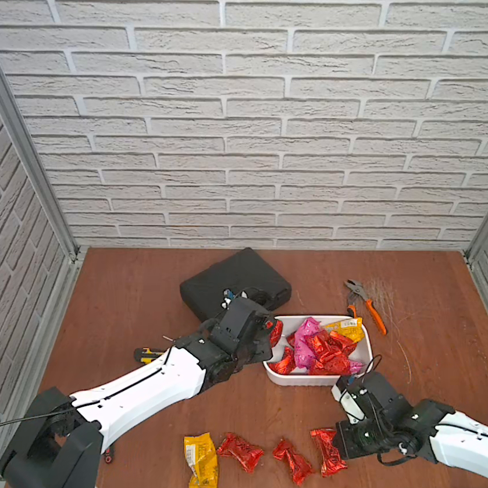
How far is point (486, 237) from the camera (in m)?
1.189
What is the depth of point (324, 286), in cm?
115.6
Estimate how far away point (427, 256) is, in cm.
123.8
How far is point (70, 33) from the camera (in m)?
0.822
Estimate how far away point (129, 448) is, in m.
0.877
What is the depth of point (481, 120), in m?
0.964
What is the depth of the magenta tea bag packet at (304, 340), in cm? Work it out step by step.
Opposite edges: (297, 364), (311, 317)
True size ≈ 11.4 cm
Size in the image = √((311 − 297)² + (364 − 317)²) = 49 px
Focal length ≈ 420 px
Depth = focal length × true size ÷ size in the image = 420 × 11.4 ÷ 49 = 97.7 cm
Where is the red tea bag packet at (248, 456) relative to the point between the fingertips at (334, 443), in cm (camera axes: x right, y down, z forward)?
-17.3, 1.7, -2.3
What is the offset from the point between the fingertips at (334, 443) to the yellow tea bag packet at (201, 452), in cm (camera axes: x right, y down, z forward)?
-26.3, 0.4, -3.8
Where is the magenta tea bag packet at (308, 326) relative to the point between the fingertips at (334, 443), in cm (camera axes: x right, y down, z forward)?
-3.4, -22.5, 13.1
